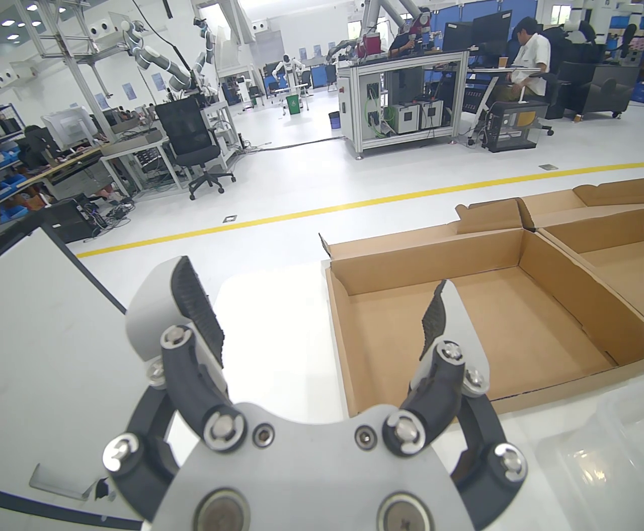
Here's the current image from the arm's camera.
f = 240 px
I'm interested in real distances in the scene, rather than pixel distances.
So how far is point <406, 99> from point <237, 44>? Reply in plain English. Answer: Around 288 centimeters.
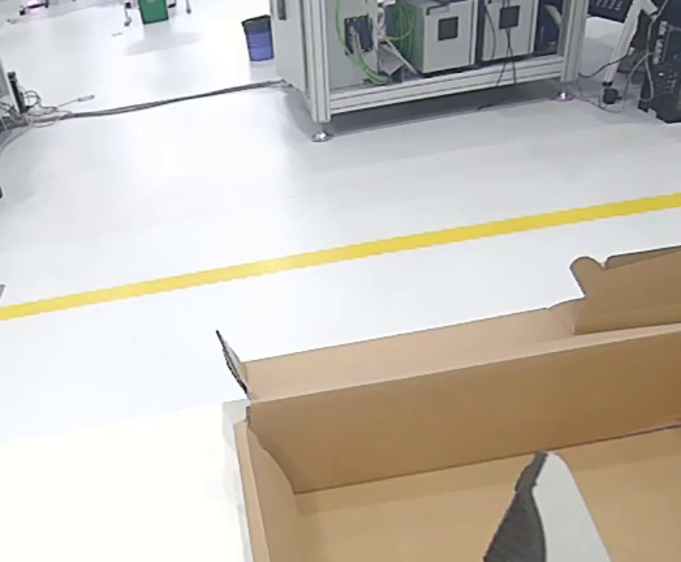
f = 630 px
So how far is point <268, 329> from point <253, 86>? Reply in plain English. Answer: Around 251 centimeters.
